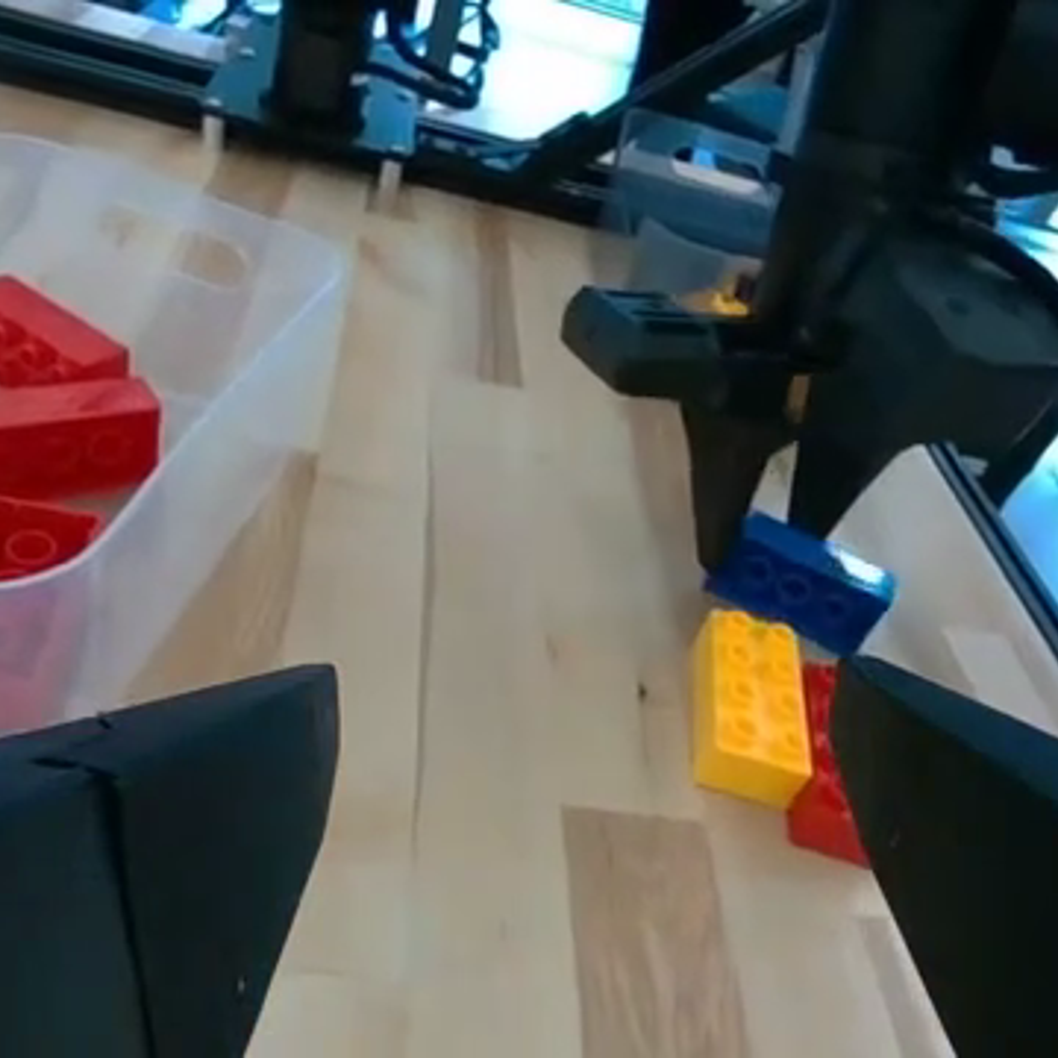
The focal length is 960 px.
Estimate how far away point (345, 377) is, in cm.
42.2
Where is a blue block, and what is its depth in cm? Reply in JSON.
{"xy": [792, 574], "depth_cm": 36.2}
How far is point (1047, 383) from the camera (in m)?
0.268
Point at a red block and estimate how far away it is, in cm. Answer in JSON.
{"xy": [33, 348], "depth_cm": 32.9}
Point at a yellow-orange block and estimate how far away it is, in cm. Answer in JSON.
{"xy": [753, 736], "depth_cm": 29.7}
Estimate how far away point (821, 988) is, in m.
0.262
